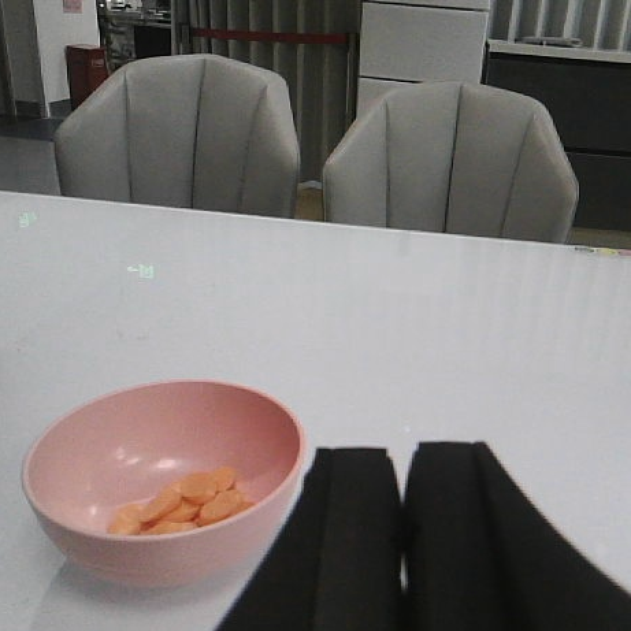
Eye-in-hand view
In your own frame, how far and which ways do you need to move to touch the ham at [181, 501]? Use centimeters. The ham at [181, 501] is 11.6 cm to the left, 15.3 cm down and 20.9 cm forward.
